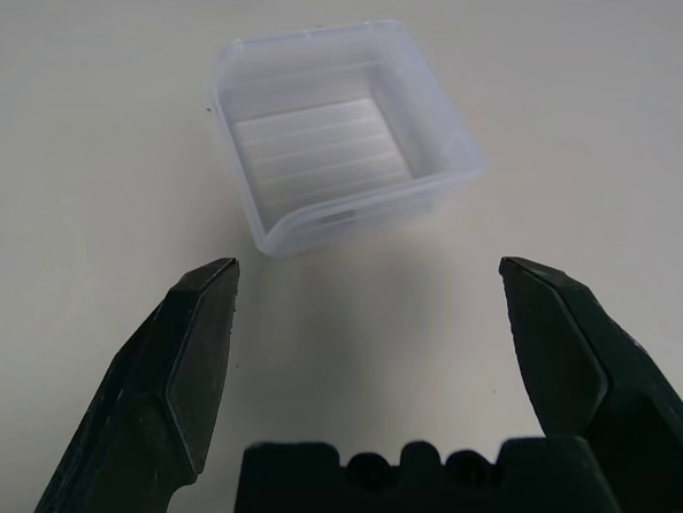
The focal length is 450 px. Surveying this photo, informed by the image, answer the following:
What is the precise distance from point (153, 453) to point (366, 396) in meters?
0.12

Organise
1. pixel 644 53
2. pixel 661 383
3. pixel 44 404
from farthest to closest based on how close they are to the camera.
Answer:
1. pixel 644 53
2. pixel 44 404
3. pixel 661 383

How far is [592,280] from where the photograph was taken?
0.23 meters

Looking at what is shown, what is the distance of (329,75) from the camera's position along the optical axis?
24.7 centimetres

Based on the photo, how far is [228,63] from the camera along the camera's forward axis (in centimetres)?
21.9

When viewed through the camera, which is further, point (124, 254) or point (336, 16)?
point (336, 16)

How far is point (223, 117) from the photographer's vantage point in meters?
0.22

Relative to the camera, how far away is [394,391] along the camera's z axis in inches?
7.62

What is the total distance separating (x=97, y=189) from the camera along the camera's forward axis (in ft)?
0.69

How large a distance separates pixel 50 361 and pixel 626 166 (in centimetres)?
30.9

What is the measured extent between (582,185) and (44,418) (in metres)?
0.28

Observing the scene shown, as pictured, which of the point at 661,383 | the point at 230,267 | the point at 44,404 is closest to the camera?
the point at 661,383

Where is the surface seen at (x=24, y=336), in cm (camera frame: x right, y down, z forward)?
(-12.5, 3.2, 17.6)

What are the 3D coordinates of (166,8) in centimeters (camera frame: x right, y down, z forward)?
(-10.7, -15.1, 26.9)

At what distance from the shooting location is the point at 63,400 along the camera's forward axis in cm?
16.7

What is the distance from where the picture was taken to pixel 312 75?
242 mm

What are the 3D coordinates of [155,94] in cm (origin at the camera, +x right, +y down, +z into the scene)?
(-10.0, -8.7, 24.0)

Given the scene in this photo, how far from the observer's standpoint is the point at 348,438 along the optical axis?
0.596 feet

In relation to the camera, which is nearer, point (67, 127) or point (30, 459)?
point (30, 459)

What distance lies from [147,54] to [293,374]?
0.643 feet

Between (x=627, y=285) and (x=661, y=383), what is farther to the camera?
(x=627, y=285)

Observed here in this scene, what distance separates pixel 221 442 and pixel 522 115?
9.54 inches

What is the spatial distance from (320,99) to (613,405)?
216 mm
